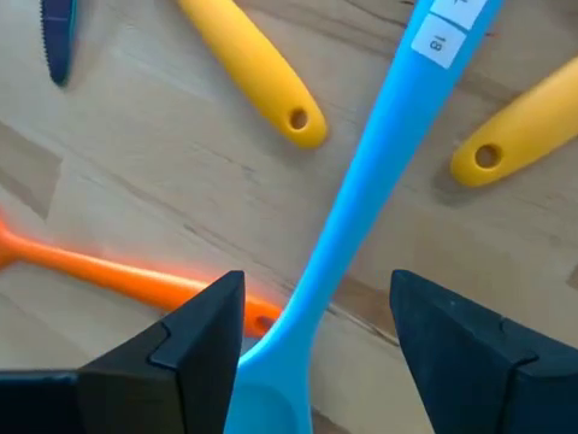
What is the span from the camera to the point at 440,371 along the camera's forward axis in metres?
0.079

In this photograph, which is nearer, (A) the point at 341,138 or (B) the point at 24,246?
(A) the point at 341,138

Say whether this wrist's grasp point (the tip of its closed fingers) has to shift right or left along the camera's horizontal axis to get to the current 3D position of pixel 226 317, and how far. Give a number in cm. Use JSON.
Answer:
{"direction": "left", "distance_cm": 2.3}

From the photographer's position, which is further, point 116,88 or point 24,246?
point 24,246

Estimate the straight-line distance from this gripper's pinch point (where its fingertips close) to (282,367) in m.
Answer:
0.041

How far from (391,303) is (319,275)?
25mm

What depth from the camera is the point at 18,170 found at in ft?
0.597

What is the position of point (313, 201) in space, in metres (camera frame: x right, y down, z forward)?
(0.009, -0.005, 0.140)

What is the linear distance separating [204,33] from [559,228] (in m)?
0.131

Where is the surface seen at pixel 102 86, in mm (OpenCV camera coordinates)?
(-77, -54, 159)

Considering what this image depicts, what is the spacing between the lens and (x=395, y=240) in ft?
0.437

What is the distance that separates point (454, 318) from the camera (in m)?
0.074

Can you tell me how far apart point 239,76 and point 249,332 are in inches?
3.73

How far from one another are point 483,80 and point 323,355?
110 millimetres

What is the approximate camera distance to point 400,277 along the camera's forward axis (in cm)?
10.0

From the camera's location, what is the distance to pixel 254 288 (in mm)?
154

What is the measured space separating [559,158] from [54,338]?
0.229 metres

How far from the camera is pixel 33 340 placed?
0.200 metres

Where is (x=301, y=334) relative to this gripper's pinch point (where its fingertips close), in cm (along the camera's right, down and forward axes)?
(-0.6, 2.0, 1.8)

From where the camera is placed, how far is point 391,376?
0.142 metres

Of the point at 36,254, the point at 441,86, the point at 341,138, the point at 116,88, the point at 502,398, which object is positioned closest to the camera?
the point at 502,398

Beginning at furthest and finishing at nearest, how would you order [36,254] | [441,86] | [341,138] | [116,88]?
[36,254], [116,88], [341,138], [441,86]

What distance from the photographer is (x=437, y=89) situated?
105 mm

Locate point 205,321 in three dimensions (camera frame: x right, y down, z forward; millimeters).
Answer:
(-15, 19, 72)

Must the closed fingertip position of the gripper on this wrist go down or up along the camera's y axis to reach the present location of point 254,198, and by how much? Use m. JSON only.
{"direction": "up", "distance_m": 0.025}

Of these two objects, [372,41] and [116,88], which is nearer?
[372,41]

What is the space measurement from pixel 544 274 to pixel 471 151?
0.046 m
